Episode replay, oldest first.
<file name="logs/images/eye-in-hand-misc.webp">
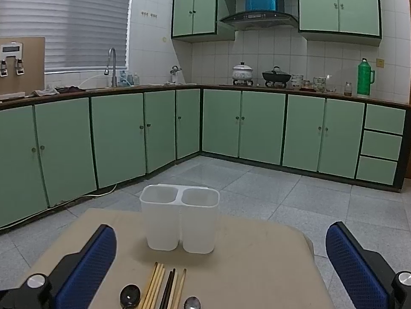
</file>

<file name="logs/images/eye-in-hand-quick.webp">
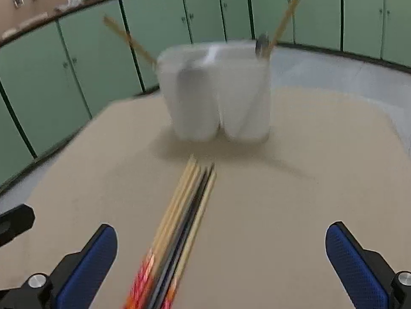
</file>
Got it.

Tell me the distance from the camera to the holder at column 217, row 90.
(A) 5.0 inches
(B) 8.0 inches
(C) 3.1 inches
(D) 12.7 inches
D
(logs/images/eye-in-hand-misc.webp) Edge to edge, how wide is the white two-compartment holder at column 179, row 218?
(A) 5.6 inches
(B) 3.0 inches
A
